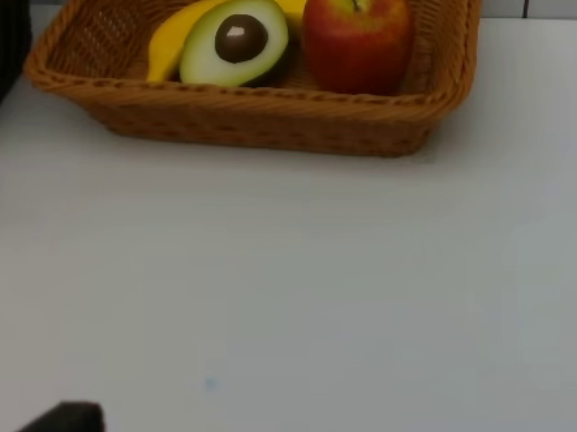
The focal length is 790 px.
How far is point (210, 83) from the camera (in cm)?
56.9
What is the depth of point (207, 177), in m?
0.56
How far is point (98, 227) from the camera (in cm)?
52.1
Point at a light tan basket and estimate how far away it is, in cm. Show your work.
Pixel: (257, 117)
Edge pixels: (39, 36), (475, 57)
Apparent size = √((475 - 39)² + (57 - 36)²) = 437 px
True size ≈ 30.0 cm
Depth = focal length · true size / apparent size = 790 · 30.0 / 437 = 54.2 cm
